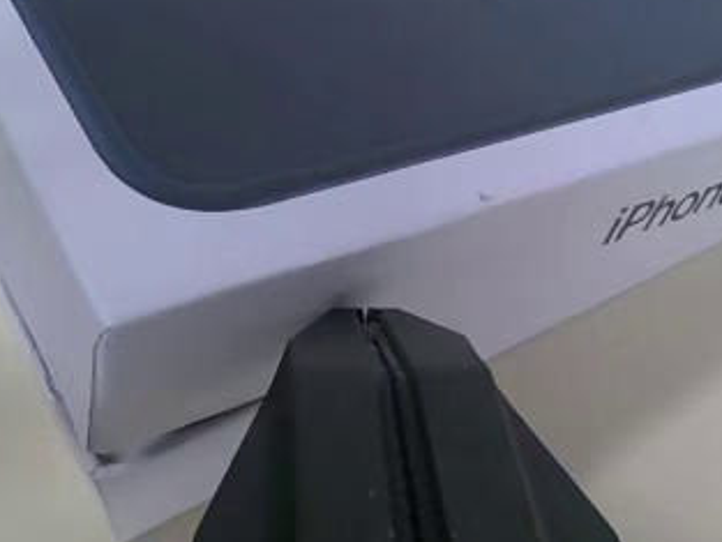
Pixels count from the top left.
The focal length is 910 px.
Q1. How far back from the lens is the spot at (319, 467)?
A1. The spot at (319, 467) sits about 2.6 inches away.

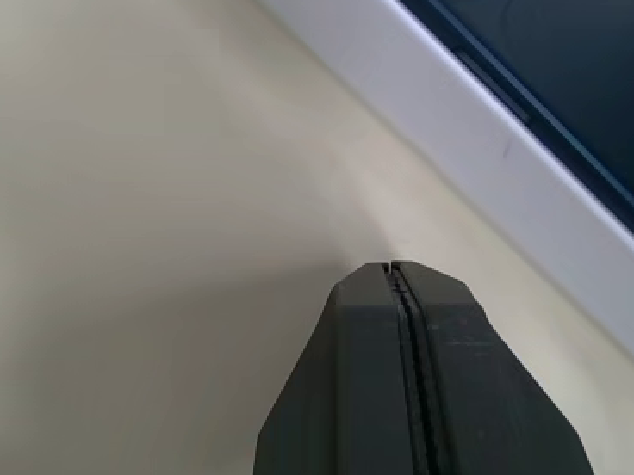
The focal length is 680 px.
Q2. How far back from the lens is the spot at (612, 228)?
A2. The spot at (612, 228) sits about 4.1 inches away.

